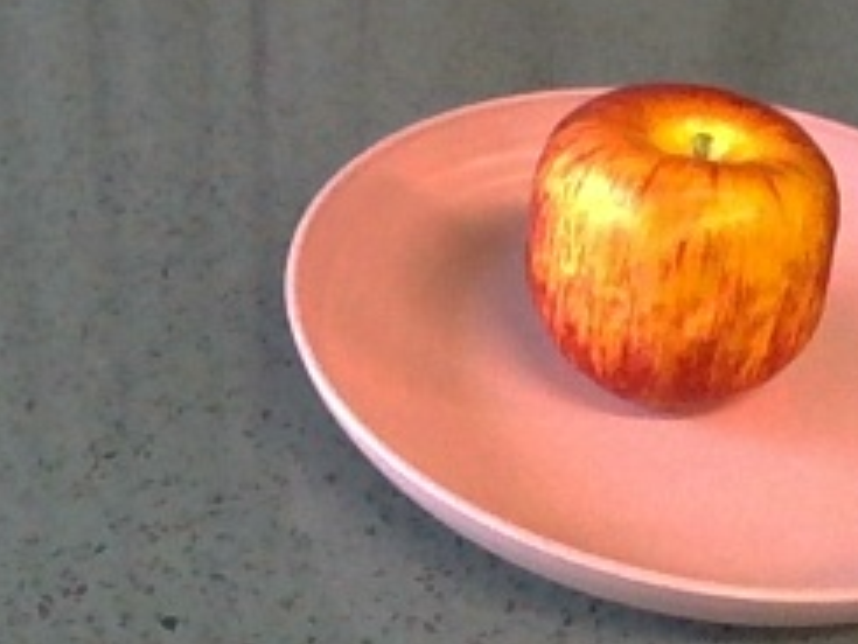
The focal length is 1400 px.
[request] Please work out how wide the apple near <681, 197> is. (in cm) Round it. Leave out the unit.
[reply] 7
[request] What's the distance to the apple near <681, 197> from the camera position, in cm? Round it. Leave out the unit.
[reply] 29
